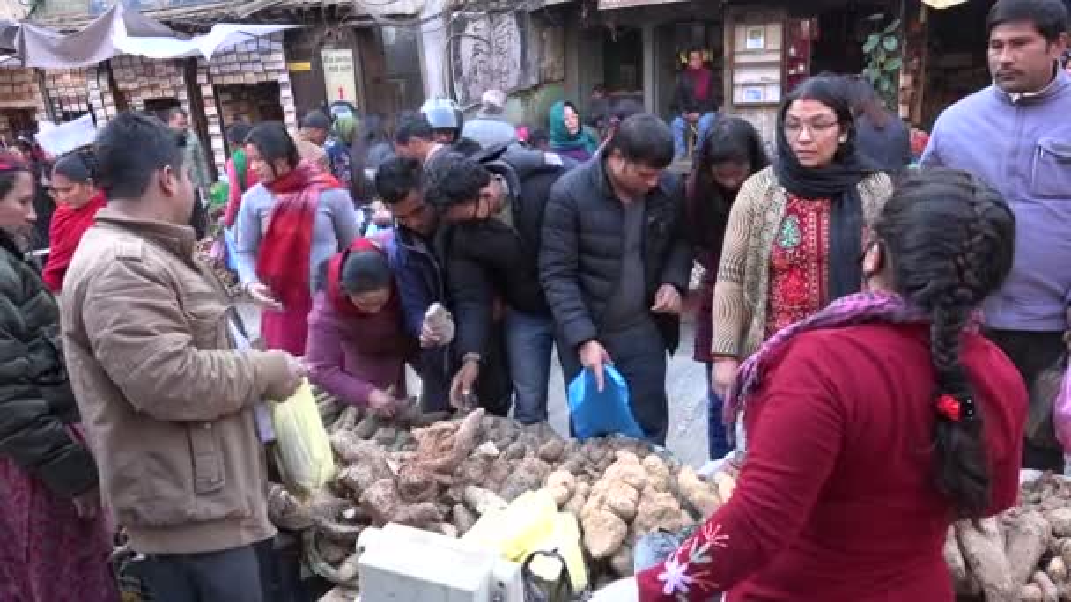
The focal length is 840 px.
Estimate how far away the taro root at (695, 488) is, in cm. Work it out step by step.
Edge pixels: (678, 471), (716, 509)
Actual size: about 15.3 cm
Apparent size = sqrt((716 - 678)^2 + (509 - 471)^2) = 54 px
Distance = focal length * actual size / apparent size = 840 * 15.3 / 54 = 238.0 cm
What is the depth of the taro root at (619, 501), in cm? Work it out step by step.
Edge pixels: (604, 495), (636, 510)
Actual size: about 9.8 cm
Apparent size = sqrt((636 - 604)^2 + (510 - 495)^2) = 35 px
Distance = focal length * actual size / apparent size = 840 * 9.8 / 35 = 235.2 cm
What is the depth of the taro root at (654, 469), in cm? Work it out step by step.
Edge pixels: (650, 453), (663, 490)
Actual size: about 11.6 cm
Apparent size = sqrt((663 - 650)^2 + (490 - 453)^2) = 39 px
Distance = focal length * actual size / apparent size = 840 * 11.6 / 39 = 249.8 cm
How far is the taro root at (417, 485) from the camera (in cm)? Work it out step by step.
Edge pixels: (396, 483), (438, 483)
Actual size: about 12.2 cm
Apparent size = 438 - 396 = 42 px
Distance = focal length * actual size / apparent size = 840 * 12.2 / 42 = 244.0 cm
